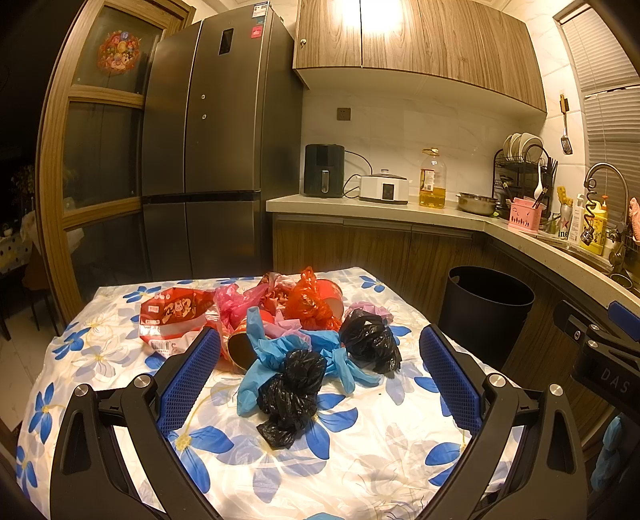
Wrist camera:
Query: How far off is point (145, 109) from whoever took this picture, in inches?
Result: 34.4 inches
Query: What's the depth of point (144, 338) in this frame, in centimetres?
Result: 27.8 centimetres
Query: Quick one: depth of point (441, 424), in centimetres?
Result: 22.5 centimetres
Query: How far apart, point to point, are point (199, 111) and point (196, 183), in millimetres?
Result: 331 millimetres
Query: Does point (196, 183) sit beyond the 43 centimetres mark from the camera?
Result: yes
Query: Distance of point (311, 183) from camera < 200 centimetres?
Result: yes
